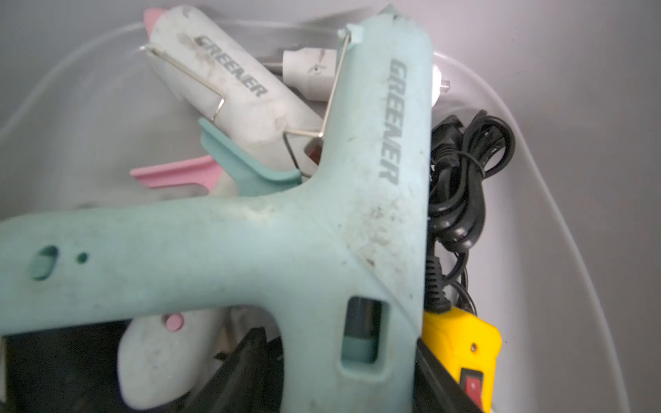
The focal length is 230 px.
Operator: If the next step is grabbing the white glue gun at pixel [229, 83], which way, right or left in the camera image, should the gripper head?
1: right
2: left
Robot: 2
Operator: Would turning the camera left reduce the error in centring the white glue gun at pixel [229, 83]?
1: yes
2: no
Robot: 1
